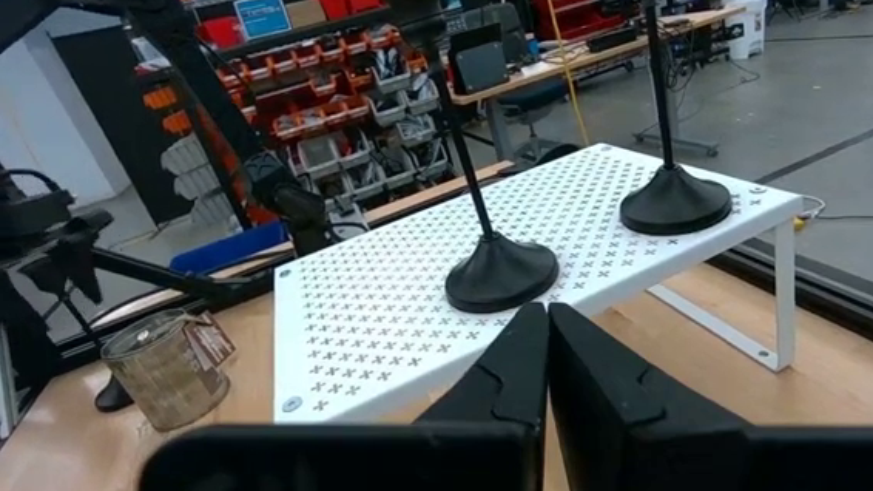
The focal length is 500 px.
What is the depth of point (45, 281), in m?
0.537
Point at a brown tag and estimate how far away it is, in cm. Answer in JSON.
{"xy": [210, 343], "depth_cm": 49.1}
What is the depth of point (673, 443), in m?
0.047
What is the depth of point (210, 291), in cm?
68.1
